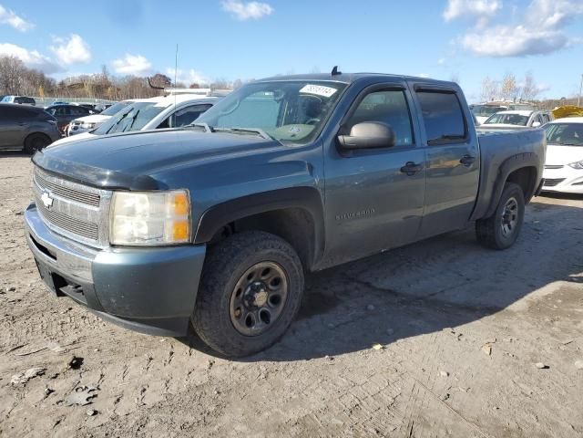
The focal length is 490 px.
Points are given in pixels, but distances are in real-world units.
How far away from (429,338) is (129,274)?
7.46ft

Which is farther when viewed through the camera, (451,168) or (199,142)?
(451,168)

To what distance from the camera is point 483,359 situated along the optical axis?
3461 millimetres

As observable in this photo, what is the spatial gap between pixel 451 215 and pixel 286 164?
90.7 inches

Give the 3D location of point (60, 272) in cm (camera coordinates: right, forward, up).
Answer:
(-142, 303, -33)

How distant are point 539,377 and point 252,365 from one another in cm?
191

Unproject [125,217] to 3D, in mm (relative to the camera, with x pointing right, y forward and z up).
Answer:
(-942, 2793, 8)

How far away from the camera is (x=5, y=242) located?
5.59 m

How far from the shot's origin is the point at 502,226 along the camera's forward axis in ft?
19.6

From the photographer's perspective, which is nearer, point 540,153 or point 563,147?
point 540,153

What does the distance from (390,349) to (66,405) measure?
2132 mm

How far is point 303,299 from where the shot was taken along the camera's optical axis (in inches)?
170

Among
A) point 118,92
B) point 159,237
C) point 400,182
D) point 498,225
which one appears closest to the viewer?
point 159,237

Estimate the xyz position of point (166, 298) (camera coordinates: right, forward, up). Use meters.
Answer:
(-0.72, 2.83, -0.46)

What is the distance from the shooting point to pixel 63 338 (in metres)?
3.51

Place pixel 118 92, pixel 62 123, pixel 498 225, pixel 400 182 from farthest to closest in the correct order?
pixel 118 92 > pixel 62 123 > pixel 498 225 > pixel 400 182

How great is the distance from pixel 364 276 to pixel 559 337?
1773mm

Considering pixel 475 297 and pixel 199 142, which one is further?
pixel 475 297

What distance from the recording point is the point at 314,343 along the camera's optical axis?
3.58 m

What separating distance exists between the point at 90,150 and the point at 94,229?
2.21 ft

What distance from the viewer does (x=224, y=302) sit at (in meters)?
3.09

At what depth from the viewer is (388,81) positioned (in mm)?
4266

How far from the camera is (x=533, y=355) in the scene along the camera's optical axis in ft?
11.7
